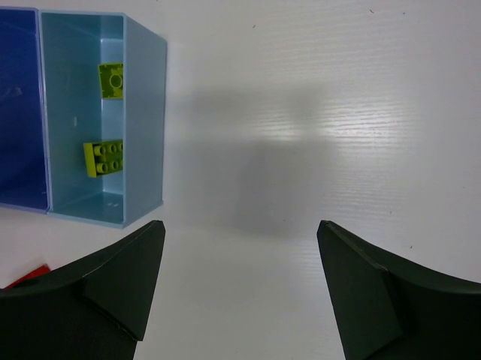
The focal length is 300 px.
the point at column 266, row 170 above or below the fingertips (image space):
above
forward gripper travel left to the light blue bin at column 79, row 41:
0.189m
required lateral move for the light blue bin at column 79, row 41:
left
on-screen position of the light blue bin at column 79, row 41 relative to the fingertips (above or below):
above
